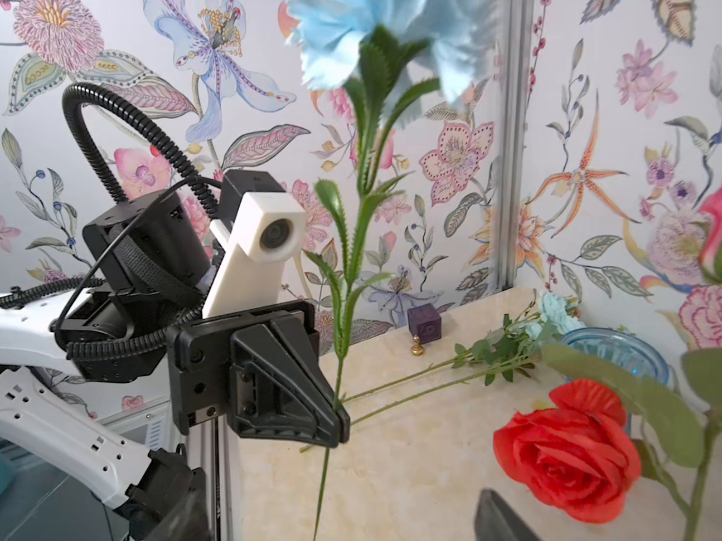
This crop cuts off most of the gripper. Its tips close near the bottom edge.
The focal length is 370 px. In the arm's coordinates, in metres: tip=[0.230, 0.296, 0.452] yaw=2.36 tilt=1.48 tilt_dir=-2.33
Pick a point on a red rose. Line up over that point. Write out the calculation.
Red rose: pixel (566, 450)
Where the gripper would land: below the image
Error right in the image ≈ 0.121 m
Error up in the image ≈ 0.101 m
Image right, in the arm's axes = (cos(yaw), sin(yaw)) = (cos(2.36), sin(2.36)) = (-0.710, 0.704)
Image up, in the arm's axes = (-sin(yaw), cos(yaw)) = (-0.704, -0.710)
Move = error right × image right + error up × image up = 0.121 × (-0.710, 0.704) + 0.101 × (-0.704, -0.710) = (-0.157, 0.013) m
New position = tip + move = (0.230, 0.296) + (-0.157, 0.013) = (0.073, 0.309) m
Distance to move = √((-0.157)² + 0.013²) = 0.158 m
Lined up already (within 0.02 m)? 0.158 ≥ 0.02, so no
